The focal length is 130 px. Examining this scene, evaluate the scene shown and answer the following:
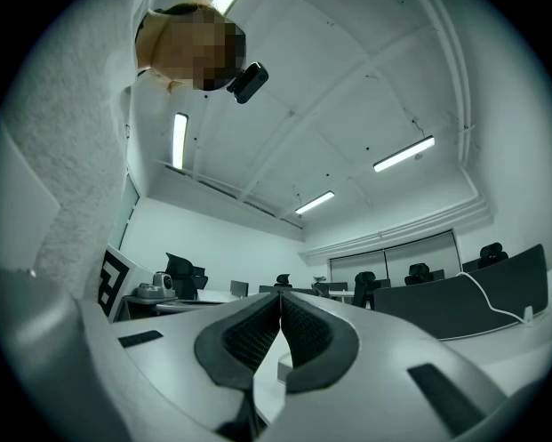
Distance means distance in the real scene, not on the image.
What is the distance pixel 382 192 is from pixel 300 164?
2412 mm

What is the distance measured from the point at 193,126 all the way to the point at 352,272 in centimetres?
563.3

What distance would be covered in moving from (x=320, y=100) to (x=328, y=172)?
1690mm

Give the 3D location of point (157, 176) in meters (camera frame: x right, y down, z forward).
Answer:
(-3.169, -1.194, 2.833)

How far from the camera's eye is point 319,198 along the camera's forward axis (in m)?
3.049

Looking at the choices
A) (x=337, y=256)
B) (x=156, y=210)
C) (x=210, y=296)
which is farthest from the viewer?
(x=337, y=256)

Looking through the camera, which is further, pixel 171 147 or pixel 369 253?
pixel 369 253

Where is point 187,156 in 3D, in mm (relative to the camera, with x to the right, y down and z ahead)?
(-2327, -1700, 2956)

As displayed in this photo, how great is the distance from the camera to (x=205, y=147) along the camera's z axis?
8.854ft

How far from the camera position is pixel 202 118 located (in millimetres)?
2119

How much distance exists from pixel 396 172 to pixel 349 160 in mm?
1272

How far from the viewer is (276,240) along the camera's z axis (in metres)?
4.347

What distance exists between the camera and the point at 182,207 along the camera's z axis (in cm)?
302.1

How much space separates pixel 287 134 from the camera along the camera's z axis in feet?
7.321

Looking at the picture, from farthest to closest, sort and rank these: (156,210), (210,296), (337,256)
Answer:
(337,256) → (156,210) → (210,296)

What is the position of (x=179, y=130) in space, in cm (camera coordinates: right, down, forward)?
(-147.6, -138.0, 155.7)

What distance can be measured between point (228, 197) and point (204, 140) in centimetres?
176.7

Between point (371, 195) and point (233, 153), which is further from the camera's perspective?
point (371, 195)

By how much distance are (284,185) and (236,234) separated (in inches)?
74.60

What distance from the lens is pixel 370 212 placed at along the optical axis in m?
3.255

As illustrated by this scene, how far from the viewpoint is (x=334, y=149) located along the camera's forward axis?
98.16 inches

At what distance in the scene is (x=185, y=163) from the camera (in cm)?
317.6

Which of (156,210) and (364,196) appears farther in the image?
(364,196)
